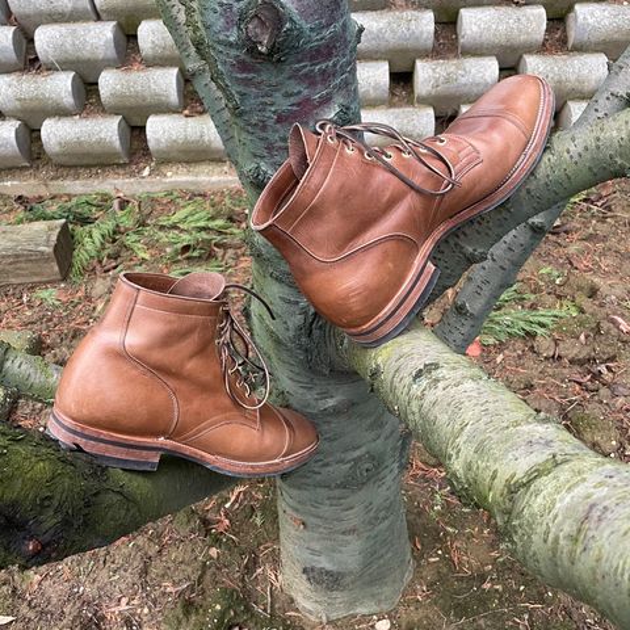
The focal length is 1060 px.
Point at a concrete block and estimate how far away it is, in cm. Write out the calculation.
Location: (82, 47)
Opposite edges: (36, 46), (126, 49)
Span in pixels = √((126 − 36)² + (49 − 46)²) = 90 px
Physical span ≈ 21.9 cm
Depth = focal length × physical span / span in pixels = 1060 × 21.9 / 90 = 257.9 cm
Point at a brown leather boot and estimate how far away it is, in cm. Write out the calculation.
Location: (394, 204)
Opposite edges: (294, 272), (551, 96)
Span in pixels = √((551 − 294)² + (272 − 96)²) = 311 px
Physical span ≈ 29.6 cm
Depth = focal length × physical span / span in pixels = 1060 × 29.6 / 311 = 100.9 cm
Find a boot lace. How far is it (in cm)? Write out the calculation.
Location: (386, 156)
Opposite edges: (319, 121), (458, 181)
Span in pixels = √((458 − 319)² + (181 − 121)²) = 151 px
Physical span ≈ 14.5 cm
Depth = focal length × physical span / span in pixels = 1060 × 14.5 / 151 = 101.8 cm
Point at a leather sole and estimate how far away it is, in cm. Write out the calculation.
Location: (156, 449)
Opposite edges: (46, 431), (301, 465)
Span in pixels = √((301 − 46)² + (465 − 431)²) = 257 px
Physical span ≈ 24.7 cm
Depth = focal length × physical span / span in pixels = 1060 × 24.7 / 257 = 101.9 cm
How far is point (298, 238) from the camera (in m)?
0.970
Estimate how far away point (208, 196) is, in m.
2.660
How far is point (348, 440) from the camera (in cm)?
133.2
